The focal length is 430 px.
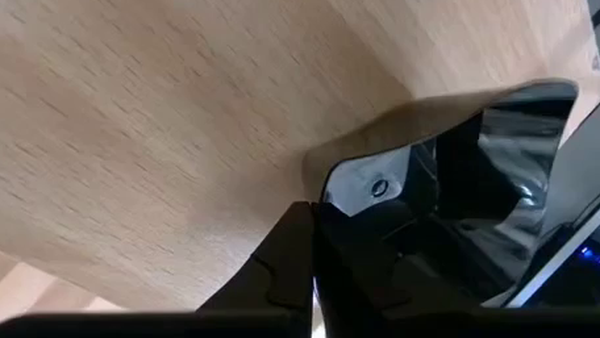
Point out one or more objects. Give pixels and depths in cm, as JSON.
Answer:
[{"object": "glossy black mini plate", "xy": [512, 192], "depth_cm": 13.8}]

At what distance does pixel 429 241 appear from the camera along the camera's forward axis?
0.459 ft

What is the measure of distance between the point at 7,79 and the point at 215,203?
0.06m

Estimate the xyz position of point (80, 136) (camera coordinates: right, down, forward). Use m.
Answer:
(-0.052, -0.008, 0.098)

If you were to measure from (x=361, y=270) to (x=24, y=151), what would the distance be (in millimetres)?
80

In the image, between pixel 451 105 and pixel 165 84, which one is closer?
pixel 165 84

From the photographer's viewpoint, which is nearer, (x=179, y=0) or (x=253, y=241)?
(x=179, y=0)

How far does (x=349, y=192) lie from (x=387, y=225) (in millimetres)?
22

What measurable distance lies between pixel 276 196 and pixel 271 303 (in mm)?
72

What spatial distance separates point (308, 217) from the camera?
0.10 meters

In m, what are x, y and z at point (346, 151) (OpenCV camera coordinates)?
(0.014, -0.006, 0.136)

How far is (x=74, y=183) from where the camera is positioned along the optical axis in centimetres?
10.3

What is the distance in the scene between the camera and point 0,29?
0.267 feet

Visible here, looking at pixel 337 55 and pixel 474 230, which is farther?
pixel 474 230

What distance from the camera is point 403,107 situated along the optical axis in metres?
0.14

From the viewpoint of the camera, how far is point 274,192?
5.12 inches

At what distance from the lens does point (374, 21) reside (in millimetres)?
119

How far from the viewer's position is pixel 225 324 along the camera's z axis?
35 millimetres
